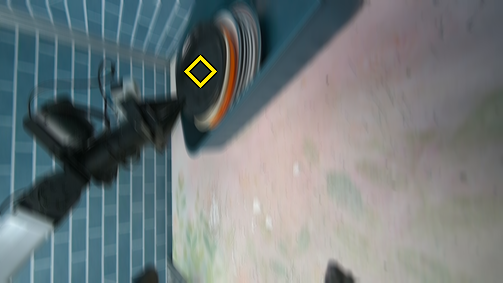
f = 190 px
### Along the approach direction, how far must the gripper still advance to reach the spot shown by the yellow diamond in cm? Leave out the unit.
30.3

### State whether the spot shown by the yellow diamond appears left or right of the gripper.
left

